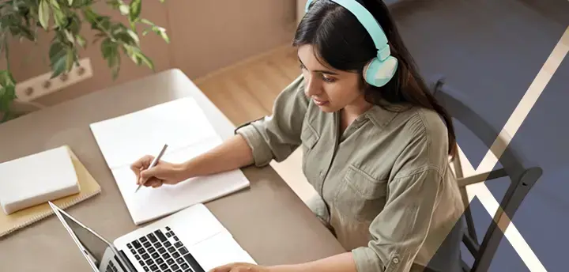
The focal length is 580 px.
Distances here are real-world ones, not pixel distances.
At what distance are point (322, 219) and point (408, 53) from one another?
0.46m

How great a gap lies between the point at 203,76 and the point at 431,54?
3.52ft

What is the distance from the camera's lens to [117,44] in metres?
1.61

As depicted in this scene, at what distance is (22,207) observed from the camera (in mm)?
1170

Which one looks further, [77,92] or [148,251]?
[77,92]

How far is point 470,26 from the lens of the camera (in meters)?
1.96

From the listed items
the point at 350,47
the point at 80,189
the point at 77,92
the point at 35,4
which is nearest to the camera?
the point at 350,47

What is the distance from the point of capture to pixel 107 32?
64.6 inches

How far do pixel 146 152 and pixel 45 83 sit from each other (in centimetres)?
96

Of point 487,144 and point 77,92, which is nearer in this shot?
point 487,144

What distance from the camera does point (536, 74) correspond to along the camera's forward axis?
1524mm

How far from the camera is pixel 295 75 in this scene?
265 cm

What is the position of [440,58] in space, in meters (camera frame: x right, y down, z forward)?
(0.52, -0.26, 1.93)

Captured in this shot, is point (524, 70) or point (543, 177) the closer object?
point (543, 177)

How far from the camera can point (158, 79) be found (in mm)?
1517

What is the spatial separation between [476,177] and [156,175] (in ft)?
2.27

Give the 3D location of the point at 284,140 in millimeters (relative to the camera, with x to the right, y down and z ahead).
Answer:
(1, 10, 1312)

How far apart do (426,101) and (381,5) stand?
0.68ft

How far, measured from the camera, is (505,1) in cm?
186

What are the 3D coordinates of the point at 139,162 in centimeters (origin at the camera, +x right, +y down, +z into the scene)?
(-31, 6, 123)

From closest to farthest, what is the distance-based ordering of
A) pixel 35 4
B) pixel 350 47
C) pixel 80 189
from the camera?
pixel 350 47 < pixel 80 189 < pixel 35 4

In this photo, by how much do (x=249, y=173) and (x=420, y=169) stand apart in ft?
1.32

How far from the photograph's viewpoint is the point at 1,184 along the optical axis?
1.19 metres
